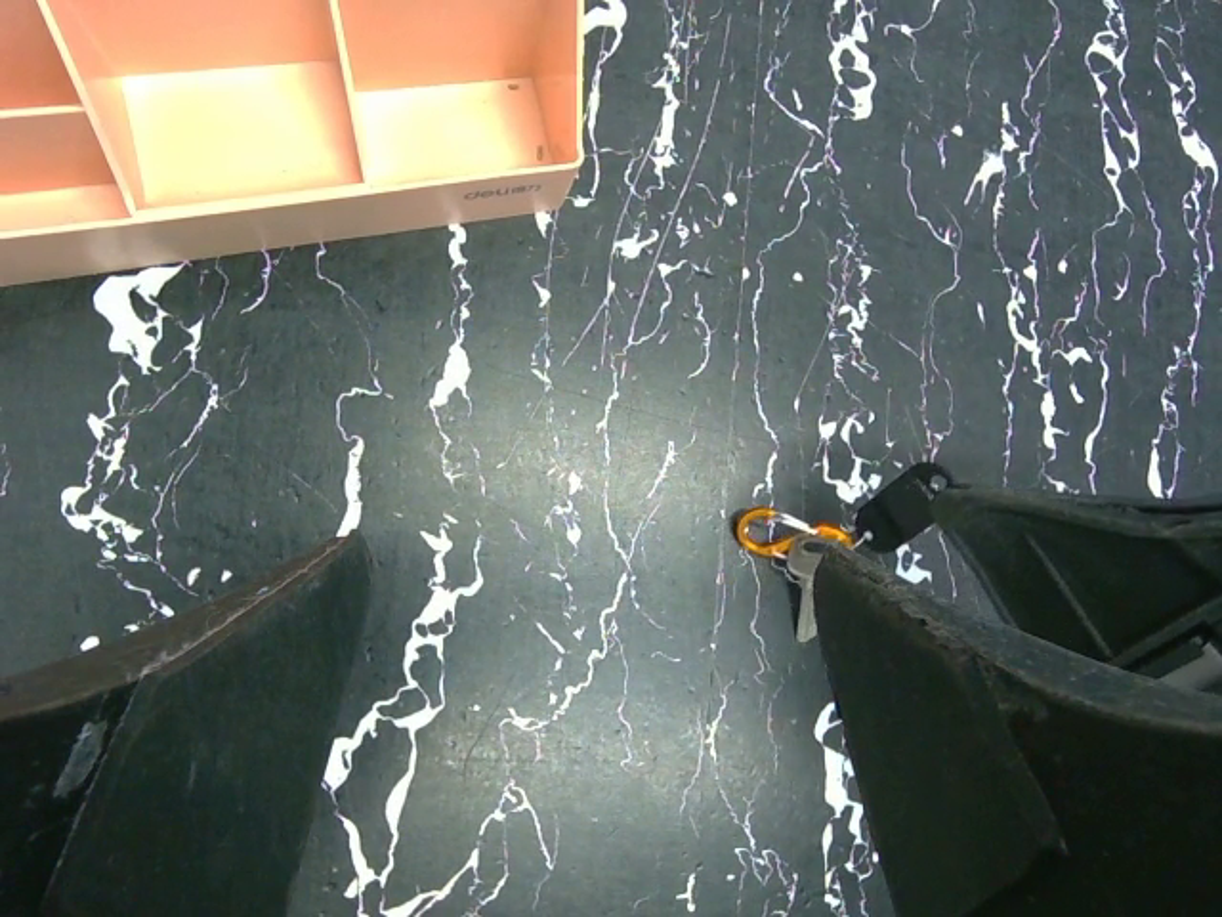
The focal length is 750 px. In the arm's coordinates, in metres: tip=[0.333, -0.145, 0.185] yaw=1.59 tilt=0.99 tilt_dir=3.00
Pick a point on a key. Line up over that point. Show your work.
Key: pixel (799, 558)
Where the gripper would land: (494, 548)
Offset right in the image ≈ 0.132 m
Offset up in the image ≈ -0.005 m
Image right, in the arm's axes = (cos(yaw), sin(yaw)) = (cos(1.59), sin(1.59)) = (-0.019, 1.000)
Image up, in the arm's axes = (-sin(yaw), cos(yaw)) = (-1.000, -0.019)
Move = offset right × image right + offset up × image up = 0.132 × (-0.019, 1.000) + (-0.005) × (-1.000, -0.019) = (0.002, 0.132) m
New position = tip + move = (0.333, -0.145) + (0.002, 0.132) = (0.335, -0.013) m
Length of the move = √(0.002² + 0.132²) = 0.132 m
Lined up before moving (within 0.02 m)? 0.132 ≥ 0.02, so no
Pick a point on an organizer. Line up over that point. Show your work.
Organizer: pixel (176, 128)
Where the gripper would land: (494, 548)
Offset right in the image ≈ -0.124 m
Offset up in the image ≈ 0.153 m
Image right, in the arm's axes = (cos(yaw), sin(yaw)) = (cos(1.59), sin(1.59)) = (-0.019, 1.000)
Image up, in the arm's axes = (-sin(yaw), cos(yaw)) = (-1.000, -0.019)
Move = offset right × image right + offset up × image up = -0.124 × (-0.019, 1.000) + 0.153 × (-1.000, -0.019) = (-0.151, -0.127) m
New position = tip + move = (0.333, -0.145) + (-0.151, -0.127) = (0.182, -0.272) m
Length of the move = √((-0.151)² + (-0.127)²) = 0.197 m
Lined up before moving (within 0.02 m)? 0.197 ≥ 0.02, so no
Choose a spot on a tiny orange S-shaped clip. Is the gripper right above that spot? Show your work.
Tiny orange S-shaped clip: pixel (760, 514)
Where the gripper would land: (494, 548)
Offset right in the image ≈ 0.119 m
Offset up in the image ≈ 0.016 m
Image right, in the arm's axes = (cos(yaw), sin(yaw)) = (cos(1.59), sin(1.59)) = (-0.019, 1.000)
Image up, in the arm's axes = (-sin(yaw), cos(yaw)) = (-1.000, -0.019)
Move = offset right × image right + offset up × image up = 0.119 × (-0.019, 1.000) + 0.016 × (-1.000, -0.019) = (-0.018, 0.119) m
New position = tip + move = (0.333, -0.145) + (-0.018, 0.119) = (0.315, -0.026) m
Length of the move = √((-0.018)² + 0.119²) = 0.120 m
Lined up (within 0.02 m)? 0.120 ≥ 0.02, so no
